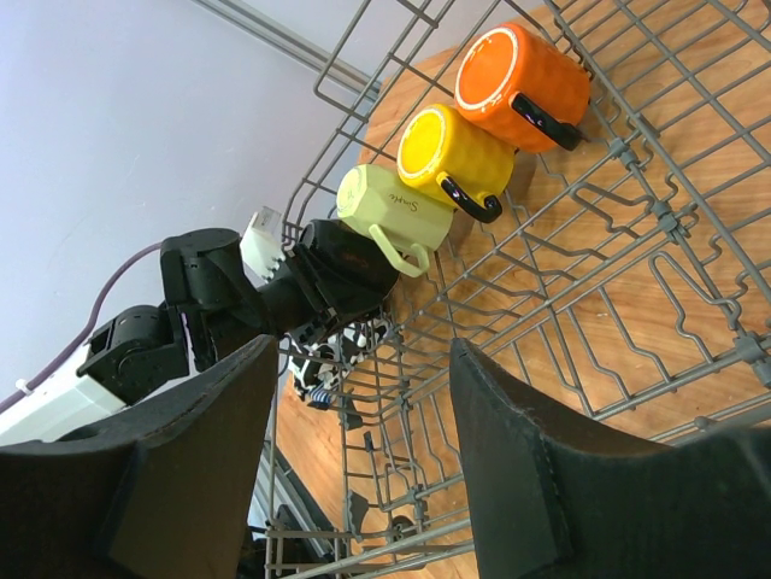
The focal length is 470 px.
If the orange mug located at (512, 72) were knocked directly away from the pale cream mug located at (386, 204), would it slide toward the right or left edge of the picture?
Answer: Right.
If a laser pointer's dot moved from the pale cream mug located at (386, 204) to the orange mug located at (512, 72) on a screen displaying this picture, would it travel right or left?
Answer: Right.
Were the photo printed and hung upside down on a wall, which of the orange mug located at (512, 72) or the pale cream mug located at (386, 204) would be seen nearer the ceiling?
Answer: The pale cream mug.
